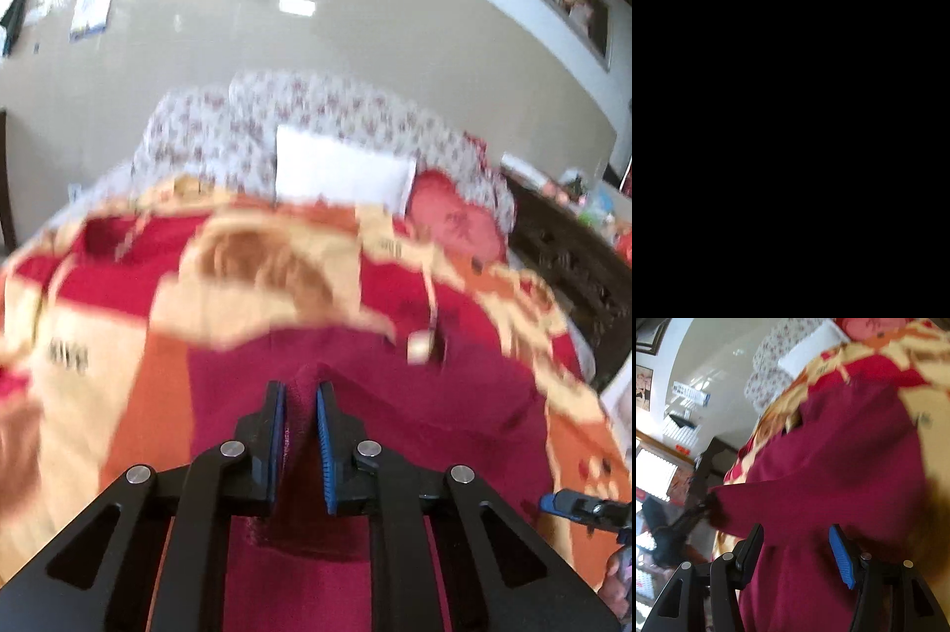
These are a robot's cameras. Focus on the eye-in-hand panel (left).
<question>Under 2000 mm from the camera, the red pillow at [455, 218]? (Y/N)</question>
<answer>Y</answer>
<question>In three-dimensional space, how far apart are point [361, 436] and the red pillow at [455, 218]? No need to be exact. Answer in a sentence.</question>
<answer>In the real scene, point [361, 436] and the red pillow at [455, 218] are separated by 926 mm, point to point.</answer>
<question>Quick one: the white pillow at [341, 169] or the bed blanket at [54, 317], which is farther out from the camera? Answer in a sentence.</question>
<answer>Of the bed blanket at [54, 317] and the white pillow at [341, 169], the one farther from the camera is the white pillow.</answer>
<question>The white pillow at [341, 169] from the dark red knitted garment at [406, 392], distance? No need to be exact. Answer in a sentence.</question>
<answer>The real-world distance between the white pillow at [341, 169] and the dark red knitted garment at [406, 392] is approximately 666 mm.</answer>
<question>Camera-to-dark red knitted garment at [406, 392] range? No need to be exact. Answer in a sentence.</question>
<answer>Along the camera's viewing axis, the dark red knitted garment at [406, 392] is 244 mm out.</answer>
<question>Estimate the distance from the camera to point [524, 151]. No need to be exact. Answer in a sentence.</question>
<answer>Looking through the camera, point [524, 151] is about 1147 mm away.</answer>
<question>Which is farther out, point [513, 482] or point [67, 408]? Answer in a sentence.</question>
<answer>Between point [513, 482] and point [67, 408], the object deeper in the scene is point [513, 482].</answer>
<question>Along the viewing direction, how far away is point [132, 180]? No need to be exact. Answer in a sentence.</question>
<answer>Looking through the camera, point [132, 180] is about 645 mm away.</answer>
